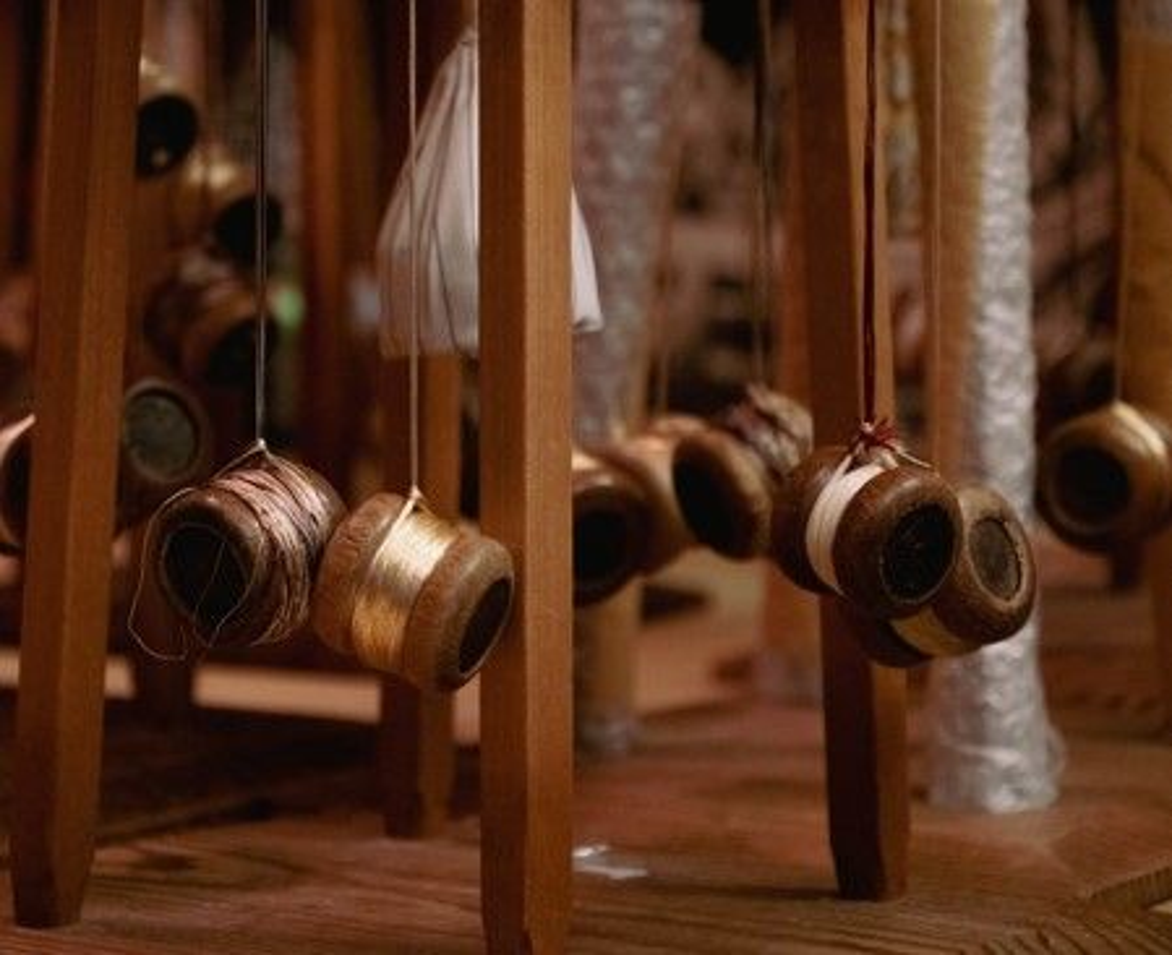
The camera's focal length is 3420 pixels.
Question: Give the depth of the golden thread spool at (413, 593) relative to the camera.
Answer: Somewhere near 106 cm.

Question: ok so the spot at pixel (1126, 390) and the spool hole at (204, 575), which one is further away from the camera in this shot
Answer: The spot at pixel (1126, 390), by depth.

Question: How far away from the viewer does the wooden loom leg at (400, 703) sit?
Answer: I'd say 132 cm.

Question: How far away from the viewer does the spot at pixel (964, 468) sit?
Answer: Estimated at 136 cm.

